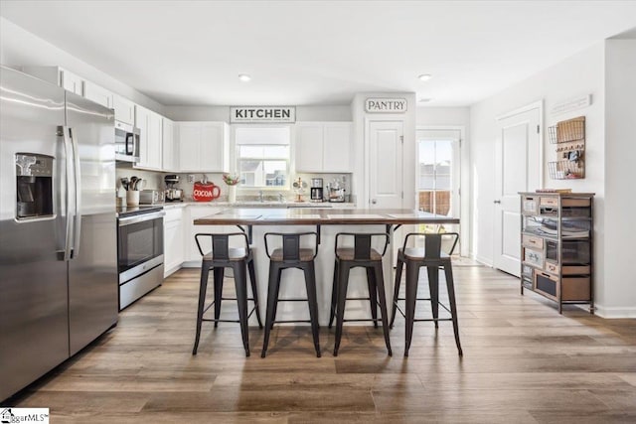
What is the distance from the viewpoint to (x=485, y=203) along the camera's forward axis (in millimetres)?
5660

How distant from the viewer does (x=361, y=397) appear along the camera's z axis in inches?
83.0

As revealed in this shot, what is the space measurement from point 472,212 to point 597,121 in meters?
2.90

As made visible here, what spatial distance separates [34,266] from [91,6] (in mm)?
1913

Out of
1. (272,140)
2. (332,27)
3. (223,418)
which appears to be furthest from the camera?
(272,140)

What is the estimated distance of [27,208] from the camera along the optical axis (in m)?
2.13

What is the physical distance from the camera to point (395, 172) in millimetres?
5453

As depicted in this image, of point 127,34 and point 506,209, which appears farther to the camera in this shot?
point 506,209

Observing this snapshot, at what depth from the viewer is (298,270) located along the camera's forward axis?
10.2 ft

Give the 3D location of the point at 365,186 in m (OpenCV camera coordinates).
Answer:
(0.67, -0.36, 5.44)

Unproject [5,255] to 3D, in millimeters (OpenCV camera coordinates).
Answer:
(-1560, 218, 1925)

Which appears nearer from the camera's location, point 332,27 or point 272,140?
point 332,27

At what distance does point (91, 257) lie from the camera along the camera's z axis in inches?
107

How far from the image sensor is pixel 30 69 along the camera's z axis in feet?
10.4

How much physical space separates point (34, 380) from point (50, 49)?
291 cm

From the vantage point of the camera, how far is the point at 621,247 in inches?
135

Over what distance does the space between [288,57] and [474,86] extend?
258 cm

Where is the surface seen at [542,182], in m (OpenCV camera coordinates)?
(2.54, -0.34, 4.37)

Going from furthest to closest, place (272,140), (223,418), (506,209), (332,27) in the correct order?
(272,140), (506,209), (332,27), (223,418)

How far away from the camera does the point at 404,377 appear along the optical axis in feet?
7.65

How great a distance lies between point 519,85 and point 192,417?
4970 mm

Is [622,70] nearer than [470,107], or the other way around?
[622,70]

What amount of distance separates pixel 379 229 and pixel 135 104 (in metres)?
3.33
